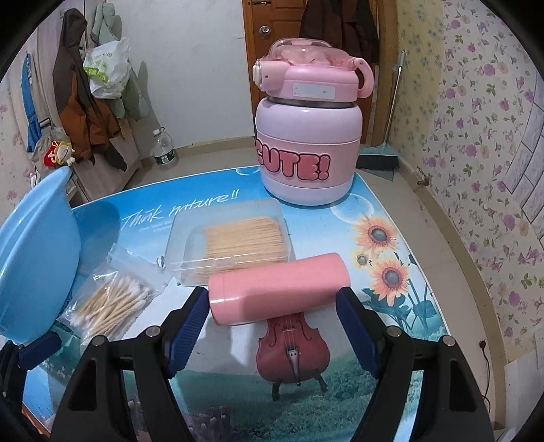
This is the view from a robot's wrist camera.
Is the pink roll small enough across to fit a 0.53 in opening?
Nope
Checking: how far is the pink jar located at (308, 124) from my camera right now?
5.7 in
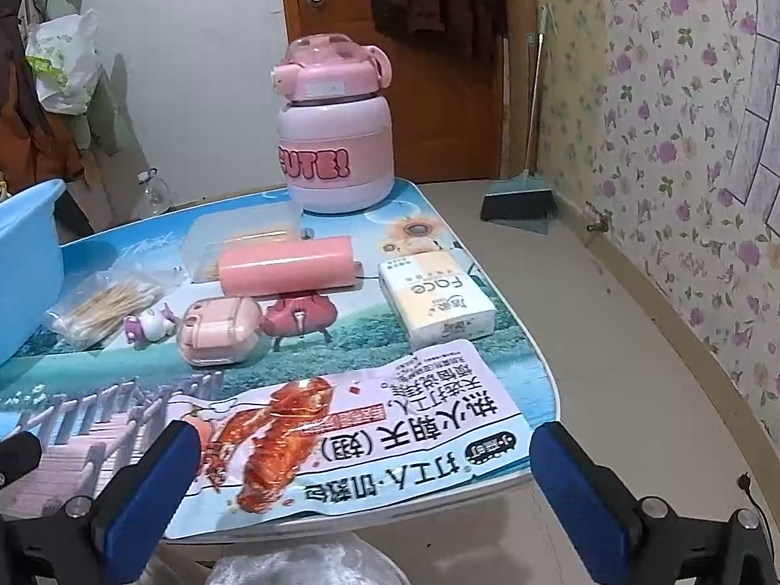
Is the pink cylinder located at (262, 269) small enough across to fit a 3 in opening?
Yep
Checking: how far is the pink case located at (219, 332) from my camera right now?
7.6 in
